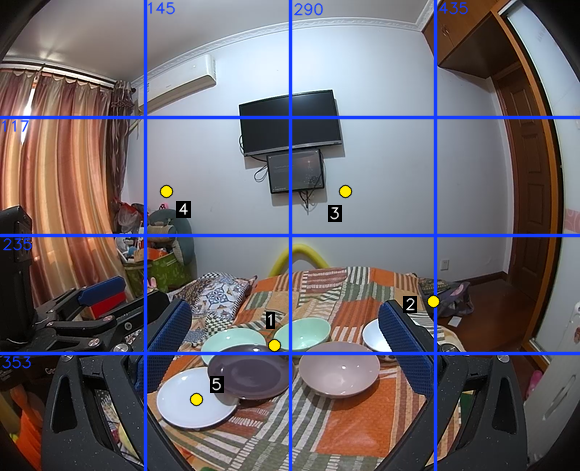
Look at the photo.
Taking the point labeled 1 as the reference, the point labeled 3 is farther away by 1.013 m.
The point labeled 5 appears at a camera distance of 0.372 m.
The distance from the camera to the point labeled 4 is 1.799 m.
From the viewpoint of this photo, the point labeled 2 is 1.264 m away.
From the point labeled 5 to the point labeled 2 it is 1.523 m.
